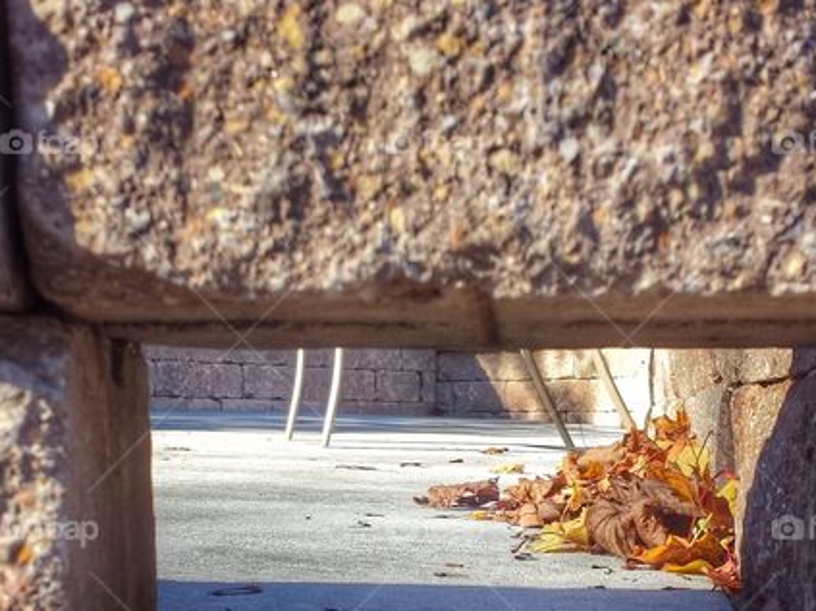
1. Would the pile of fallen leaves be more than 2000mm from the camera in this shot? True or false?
true
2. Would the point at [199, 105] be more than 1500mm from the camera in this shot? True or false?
false
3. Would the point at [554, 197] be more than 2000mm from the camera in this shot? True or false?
false
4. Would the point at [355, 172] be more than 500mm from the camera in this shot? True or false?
true
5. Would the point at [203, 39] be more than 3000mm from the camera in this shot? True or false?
false
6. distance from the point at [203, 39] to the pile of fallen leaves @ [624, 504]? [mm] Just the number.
1430
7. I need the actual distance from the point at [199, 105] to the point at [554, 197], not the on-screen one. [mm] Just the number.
248
